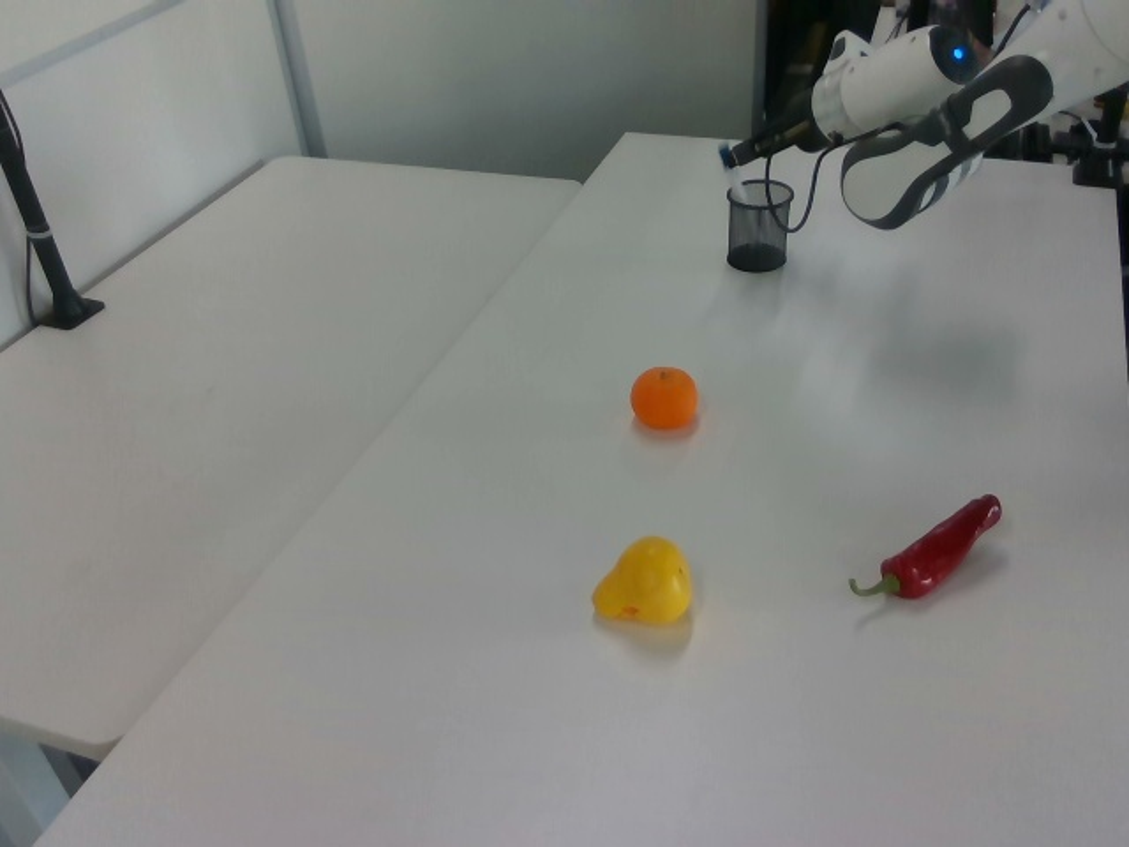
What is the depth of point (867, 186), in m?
1.151
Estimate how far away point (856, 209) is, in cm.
117.7
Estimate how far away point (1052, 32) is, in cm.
99.4
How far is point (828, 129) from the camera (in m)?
1.263
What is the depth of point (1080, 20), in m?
0.973
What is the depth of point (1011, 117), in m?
1.029
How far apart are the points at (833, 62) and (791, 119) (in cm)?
8.0
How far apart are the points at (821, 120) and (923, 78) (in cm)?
14.7
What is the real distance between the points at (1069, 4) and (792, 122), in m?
0.372
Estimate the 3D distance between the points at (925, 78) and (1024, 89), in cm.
14.5
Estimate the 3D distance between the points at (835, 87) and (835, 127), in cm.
4.6
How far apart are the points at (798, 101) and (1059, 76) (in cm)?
35.6
